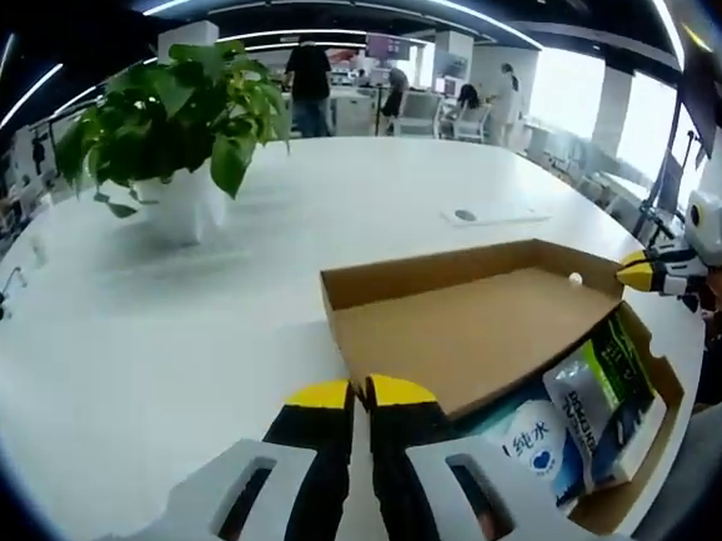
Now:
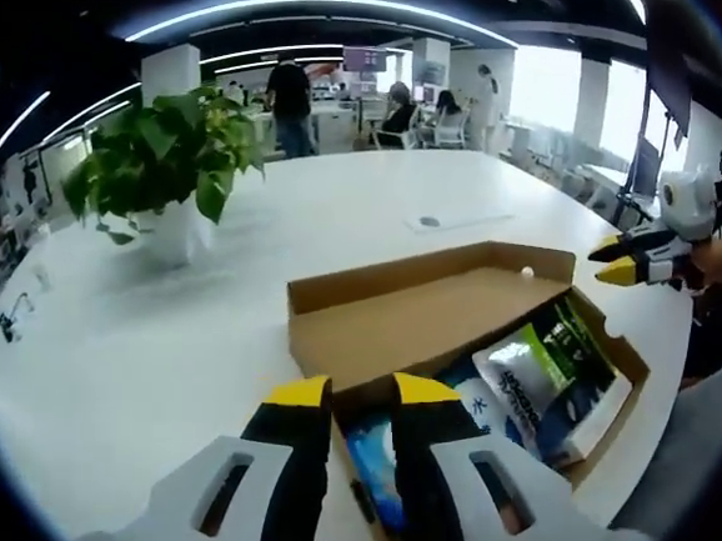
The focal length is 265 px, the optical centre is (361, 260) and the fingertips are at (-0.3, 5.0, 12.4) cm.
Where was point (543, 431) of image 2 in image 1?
[599, 456]
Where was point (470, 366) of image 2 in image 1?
[540, 388]
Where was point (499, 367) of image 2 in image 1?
[564, 389]
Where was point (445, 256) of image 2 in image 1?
[488, 253]
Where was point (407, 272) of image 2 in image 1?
[451, 268]
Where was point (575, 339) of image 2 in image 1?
[624, 357]
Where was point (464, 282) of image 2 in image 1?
[511, 283]
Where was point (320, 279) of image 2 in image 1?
[358, 269]
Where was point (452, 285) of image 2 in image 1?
[499, 285]
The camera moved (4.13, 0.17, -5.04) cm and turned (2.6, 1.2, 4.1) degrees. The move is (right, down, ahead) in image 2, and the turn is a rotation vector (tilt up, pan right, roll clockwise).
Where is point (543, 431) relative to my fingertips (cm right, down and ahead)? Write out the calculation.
Match in image 1: (599, 456)
Lens distortion: too large to triangulate
Depth by eye ≈ 14.0 cm
Right of the camera ≈ 14.6 cm
Down from the camera ≈ 13.7 cm
From the fingertips = (right, down, depth) - fingertips = (14.6, 13.7, 14.0) - (-0.3, 5.0, 12.4) = (14.9, 8.7, 1.6) cm
Between the fingers? no
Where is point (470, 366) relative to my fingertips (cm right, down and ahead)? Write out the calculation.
Match in image 1: (540, 388)
Lens distortion: too large to triangulate
Depth by eye ≈ 20.7 cm
Right of the camera ≈ 9.6 cm
Down from the camera ≈ 9.4 cm
From the fingertips = (right, down, depth) - fingertips = (9.6, 9.4, 20.7) - (-0.3, 5.0, 12.4) = (9.9, 4.4, 8.3) cm
Between the fingers? no
